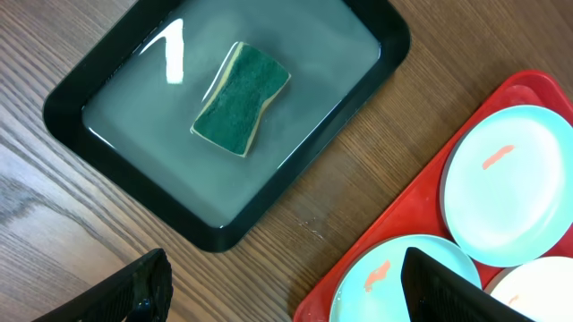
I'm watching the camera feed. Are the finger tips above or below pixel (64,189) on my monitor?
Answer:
In the image, the finger tips are below pixel (64,189).
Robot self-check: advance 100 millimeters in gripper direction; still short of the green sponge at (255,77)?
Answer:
Yep.
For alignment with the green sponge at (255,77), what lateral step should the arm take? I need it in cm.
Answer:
Approximately 2.6 centimeters left.
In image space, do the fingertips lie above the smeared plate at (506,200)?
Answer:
Nope.
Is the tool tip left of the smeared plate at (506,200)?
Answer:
Yep.
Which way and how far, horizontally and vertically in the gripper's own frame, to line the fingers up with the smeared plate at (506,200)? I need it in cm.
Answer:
It's 26.2 centimeters right and 12.0 centimeters down.
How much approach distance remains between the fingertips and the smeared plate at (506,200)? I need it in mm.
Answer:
217 millimeters from the fingertips.
